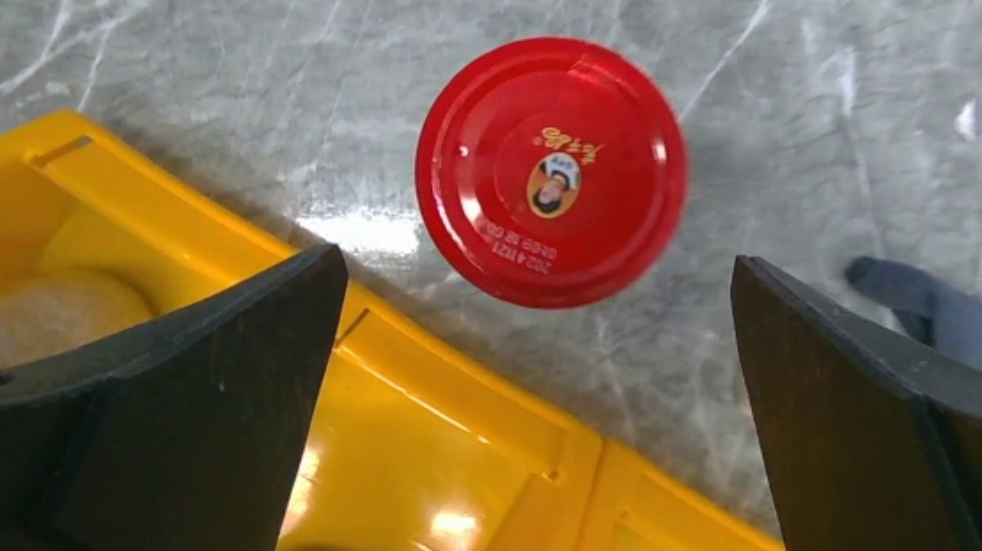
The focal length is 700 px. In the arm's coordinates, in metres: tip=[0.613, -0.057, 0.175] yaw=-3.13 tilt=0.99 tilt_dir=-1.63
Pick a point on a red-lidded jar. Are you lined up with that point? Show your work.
Red-lidded jar: at (552, 172)
Spot straight below the gripper: (533, 266)
Error right in the picture ≈ 0.004 m
Error up in the picture ≈ 0.022 m
Picture right, in the arm's axes = (cos(yaw), sin(yaw)) = (cos(-3.13), sin(-3.13)) = (-1.000, -0.012)
Picture up, in the arm's axes = (-sin(yaw), cos(yaw)) = (0.012, -1.000)
Move = error right × picture right + error up × picture up = 0.004 × (-1.000, -0.012) + 0.022 × (0.012, -1.000) = (-0.004, -0.022) m
Goal = tip + move = (0.613, -0.057) + (-0.004, -0.022) = (0.609, -0.079) m
Length of the move = √((-0.004)² + (-0.022)²) = 0.022 m
Lined up (within 0.02 m)? 0.022 ≥ 0.02, so no
